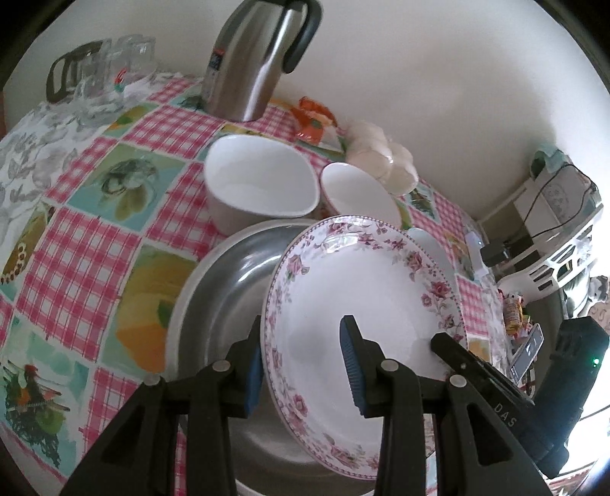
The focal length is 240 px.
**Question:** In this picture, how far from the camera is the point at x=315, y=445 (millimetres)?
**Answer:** Approx. 88 mm

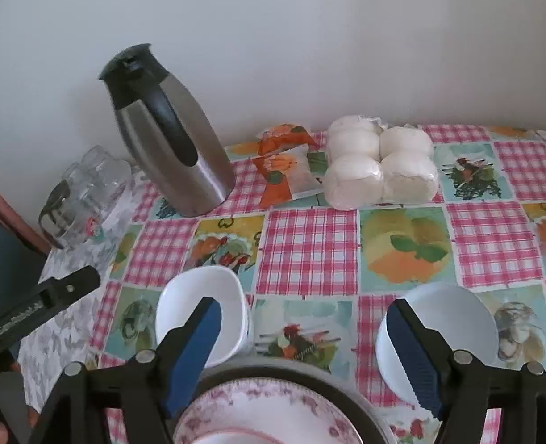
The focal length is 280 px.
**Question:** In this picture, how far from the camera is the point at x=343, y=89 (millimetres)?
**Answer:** Approx. 424 mm

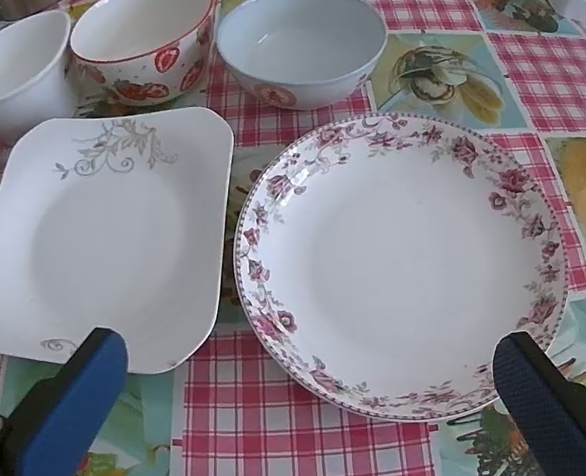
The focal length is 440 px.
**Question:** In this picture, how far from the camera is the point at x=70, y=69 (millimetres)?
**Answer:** Approx. 290 mm

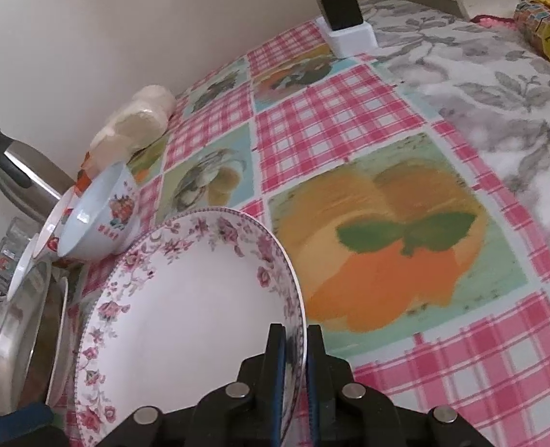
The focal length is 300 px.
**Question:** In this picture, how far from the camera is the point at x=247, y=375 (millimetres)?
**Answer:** Approx. 86 mm

